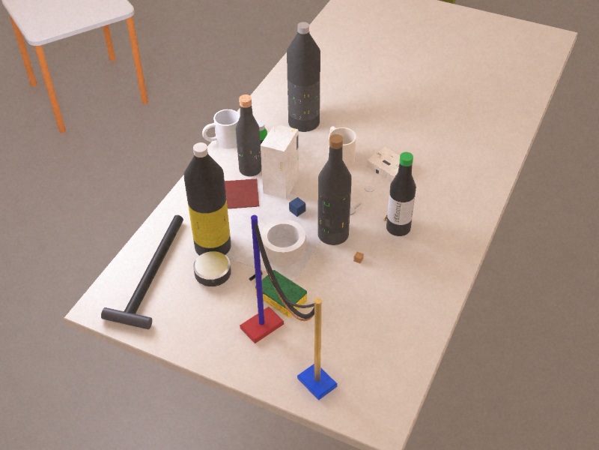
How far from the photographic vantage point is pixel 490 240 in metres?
1.945

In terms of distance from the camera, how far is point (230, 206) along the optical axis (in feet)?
6.648

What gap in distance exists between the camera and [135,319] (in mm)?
1758

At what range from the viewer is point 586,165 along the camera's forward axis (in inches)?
127.89

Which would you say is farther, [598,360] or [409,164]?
[598,360]

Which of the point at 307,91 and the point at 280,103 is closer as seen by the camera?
the point at 307,91

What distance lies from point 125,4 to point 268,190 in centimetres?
157.8

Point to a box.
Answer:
[280, 161]

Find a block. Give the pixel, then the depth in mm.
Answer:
(297, 206), 1987 mm

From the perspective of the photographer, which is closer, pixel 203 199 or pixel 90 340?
pixel 203 199

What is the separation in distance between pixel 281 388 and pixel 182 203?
60.3 cm

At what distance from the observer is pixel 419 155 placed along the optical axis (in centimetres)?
215.7

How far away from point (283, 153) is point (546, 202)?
60.46 inches

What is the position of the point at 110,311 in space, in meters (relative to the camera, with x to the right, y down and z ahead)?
(-0.416, 0.190, 1.772)

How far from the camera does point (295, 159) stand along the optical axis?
2.028 m

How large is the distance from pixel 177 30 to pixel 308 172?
6.891 ft

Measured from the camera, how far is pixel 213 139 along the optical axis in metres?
2.178

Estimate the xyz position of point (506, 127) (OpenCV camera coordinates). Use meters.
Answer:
(0.574, -0.271, 2.236)

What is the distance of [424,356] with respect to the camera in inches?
67.50
